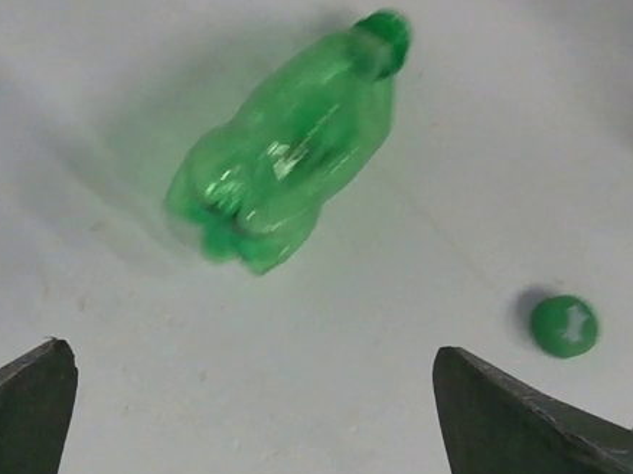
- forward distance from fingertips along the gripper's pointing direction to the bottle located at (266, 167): 105mm
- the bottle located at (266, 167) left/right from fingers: 5mm to the right
